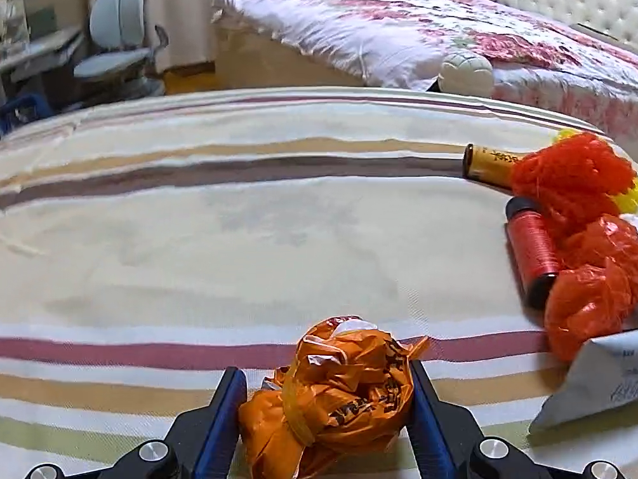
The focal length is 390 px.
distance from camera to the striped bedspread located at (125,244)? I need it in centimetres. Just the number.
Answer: 19.1
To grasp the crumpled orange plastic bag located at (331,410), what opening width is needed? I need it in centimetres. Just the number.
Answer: 3.7
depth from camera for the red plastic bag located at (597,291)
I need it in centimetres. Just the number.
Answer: 11.9
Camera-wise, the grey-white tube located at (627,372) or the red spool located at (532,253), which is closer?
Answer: grey-white tube
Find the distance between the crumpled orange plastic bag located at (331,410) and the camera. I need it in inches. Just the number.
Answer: 3.7
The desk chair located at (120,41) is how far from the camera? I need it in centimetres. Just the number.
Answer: 176.1
